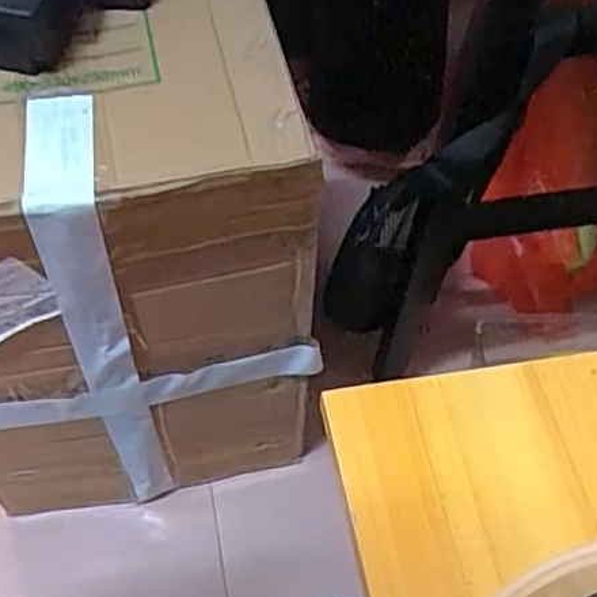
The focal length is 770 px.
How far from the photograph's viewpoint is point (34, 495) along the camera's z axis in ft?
2.588

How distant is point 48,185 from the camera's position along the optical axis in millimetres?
469

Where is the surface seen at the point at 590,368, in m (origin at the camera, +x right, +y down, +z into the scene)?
(0.144, 0.035, 0.390)

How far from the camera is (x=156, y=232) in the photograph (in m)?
0.513

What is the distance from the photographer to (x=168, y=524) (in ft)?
2.846

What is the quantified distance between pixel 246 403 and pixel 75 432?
166 millimetres

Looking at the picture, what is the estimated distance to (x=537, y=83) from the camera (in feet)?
1.935

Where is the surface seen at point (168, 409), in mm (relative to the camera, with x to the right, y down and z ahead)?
(-123, 105, 718)

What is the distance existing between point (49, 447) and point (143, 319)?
21.8cm

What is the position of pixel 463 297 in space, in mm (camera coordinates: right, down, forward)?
(207, 1, 999)

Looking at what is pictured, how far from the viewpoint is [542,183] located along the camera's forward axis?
0.714 meters

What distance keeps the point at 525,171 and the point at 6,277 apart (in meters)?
0.442

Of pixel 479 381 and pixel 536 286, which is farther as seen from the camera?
pixel 536 286

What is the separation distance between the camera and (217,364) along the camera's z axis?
67.7cm

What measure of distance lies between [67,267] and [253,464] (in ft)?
1.395

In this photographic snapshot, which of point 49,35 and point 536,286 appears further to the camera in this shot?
point 536,286

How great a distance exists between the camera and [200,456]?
825 mm

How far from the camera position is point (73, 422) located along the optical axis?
2.286 ft

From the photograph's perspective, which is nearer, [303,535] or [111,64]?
[111,64]

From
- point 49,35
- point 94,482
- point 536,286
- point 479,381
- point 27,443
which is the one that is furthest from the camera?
point 536,286

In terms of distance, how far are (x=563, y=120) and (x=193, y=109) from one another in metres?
0.297

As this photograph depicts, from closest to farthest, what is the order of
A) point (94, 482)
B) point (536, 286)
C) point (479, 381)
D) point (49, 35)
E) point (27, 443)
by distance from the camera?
point (479, 381) < point (49, 35) < point (27, 443) < point (94, 482) < point (536, 286)

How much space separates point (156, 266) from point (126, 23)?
176 mm
